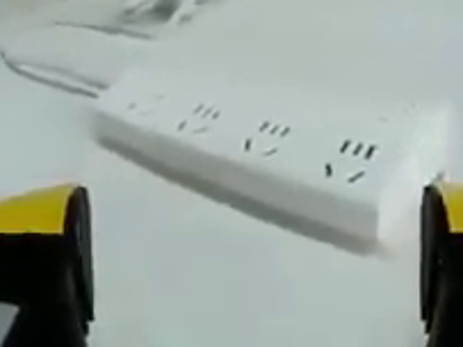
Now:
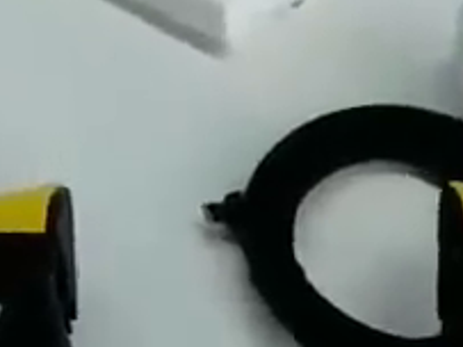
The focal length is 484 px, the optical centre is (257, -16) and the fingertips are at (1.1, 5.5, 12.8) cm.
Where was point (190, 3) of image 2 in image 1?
[335, 205]
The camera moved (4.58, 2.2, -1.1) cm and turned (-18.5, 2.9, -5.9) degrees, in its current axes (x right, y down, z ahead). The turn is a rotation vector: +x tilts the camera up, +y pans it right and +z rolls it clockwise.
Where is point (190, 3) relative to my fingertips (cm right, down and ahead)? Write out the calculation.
In image 1: (335, 205)
Lens distortion: large, but it mostly cancels out here
Without the rotation = (335, 205) rotated by (18.5, -2.9, 5.9) degrees = (291, 40)
Parallax in x = 291 − 190 = 101 px
Pixels from centre = 291 − 257 = 34 px
Depth = (focal length × move right − pixels from centre × move ahead) ÷ parallax = (484 × 4.58 − 34 × (-1.1)) ÷ 101 = (2216.72 − (-37.4)) ÷ 101 = 2254.12 ÷ 101 = 22.3 cm
Right of the camera = (x − centre x) × depth ÷ focal length = (190 − 257) × 22.3 ÷ 484 = -3.1 cm
Down from the camera = (y − centre y) × depth ÷ focal length = (3 − (-16)) × 22.3 ÷ 484 = 0.9 cm
Offset = (right, down, depth) − fingertips = (-3.1, 0.9, 22.3) − (1.1, 5.5, 12.8) = (-4.2, -4.6, 9.5) cm
Is that point where the fingertips would close? no
